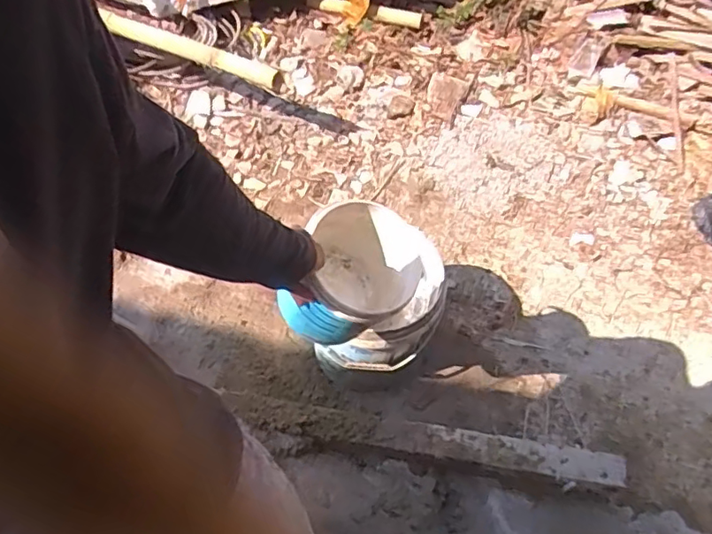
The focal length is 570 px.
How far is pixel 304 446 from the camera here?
4.121 ft

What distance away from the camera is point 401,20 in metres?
2.067

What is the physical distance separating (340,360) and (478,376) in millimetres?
396

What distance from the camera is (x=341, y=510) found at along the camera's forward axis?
1193mm

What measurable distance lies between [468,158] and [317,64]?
0.652m

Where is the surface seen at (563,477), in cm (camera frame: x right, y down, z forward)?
(45.0, 45.6, 123.6)

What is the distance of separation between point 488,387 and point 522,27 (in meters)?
1.345

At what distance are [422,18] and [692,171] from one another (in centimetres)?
106.3

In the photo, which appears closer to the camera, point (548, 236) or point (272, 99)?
point (548, 236)

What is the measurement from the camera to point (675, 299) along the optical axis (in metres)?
1.597

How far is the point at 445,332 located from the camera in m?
1.529

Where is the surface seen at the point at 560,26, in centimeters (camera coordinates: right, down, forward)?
(72.5, -85.6, 203.0)

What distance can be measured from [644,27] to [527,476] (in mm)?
1622

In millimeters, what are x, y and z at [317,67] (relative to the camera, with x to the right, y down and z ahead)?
(-135, -708, 2027)

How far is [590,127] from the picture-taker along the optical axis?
1.906 metres

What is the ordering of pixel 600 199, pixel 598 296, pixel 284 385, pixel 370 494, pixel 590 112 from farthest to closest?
pixel 590 112 → pixel 600 199 → pixel 598 296 → pixel 284 385 → pixel 370 494

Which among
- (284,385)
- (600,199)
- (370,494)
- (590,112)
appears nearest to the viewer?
(370,494)

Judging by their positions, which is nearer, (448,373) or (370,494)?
(370,494)

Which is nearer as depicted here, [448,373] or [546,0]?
[448,373]

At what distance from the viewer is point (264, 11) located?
2101mm

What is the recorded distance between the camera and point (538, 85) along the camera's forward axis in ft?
6.588

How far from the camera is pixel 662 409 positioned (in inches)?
55.85

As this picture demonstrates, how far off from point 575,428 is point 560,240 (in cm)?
56.2
